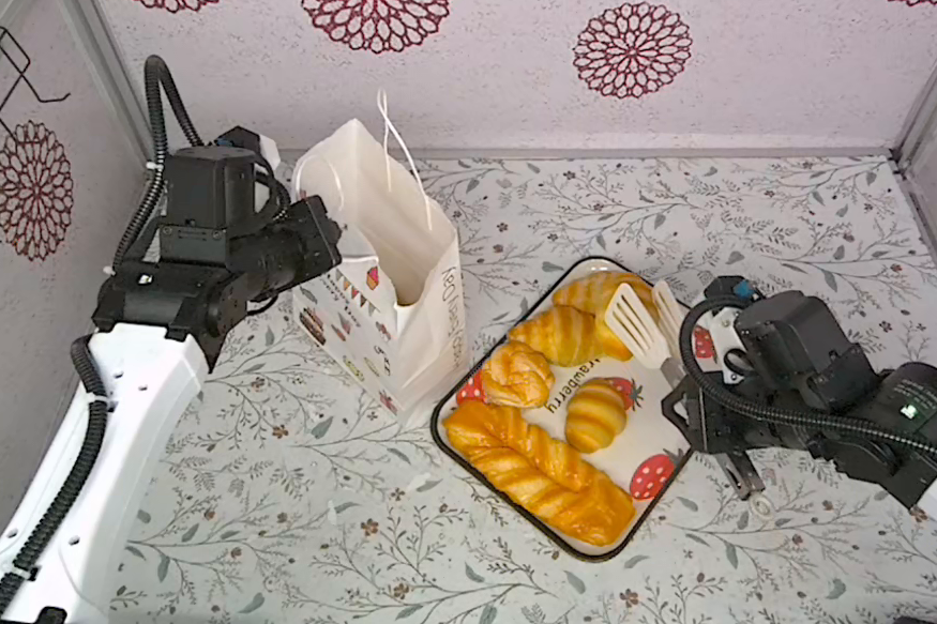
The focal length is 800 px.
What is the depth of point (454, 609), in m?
0.83
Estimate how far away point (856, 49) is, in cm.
114.7
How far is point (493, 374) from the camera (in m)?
0.95
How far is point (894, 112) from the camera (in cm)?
124.4
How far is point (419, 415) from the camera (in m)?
0.95
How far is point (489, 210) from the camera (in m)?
1.18
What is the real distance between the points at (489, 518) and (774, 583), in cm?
31.0
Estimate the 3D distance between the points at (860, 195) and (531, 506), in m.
0.71
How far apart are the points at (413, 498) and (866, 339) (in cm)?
60.9
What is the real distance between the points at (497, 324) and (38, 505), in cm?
67.0
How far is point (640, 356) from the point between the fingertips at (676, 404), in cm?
5.6
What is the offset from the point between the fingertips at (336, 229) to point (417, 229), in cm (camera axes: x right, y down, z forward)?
6.9, 0.0, 10.9
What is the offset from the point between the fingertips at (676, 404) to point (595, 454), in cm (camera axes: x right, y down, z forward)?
-5.8, 9.2, 15.5
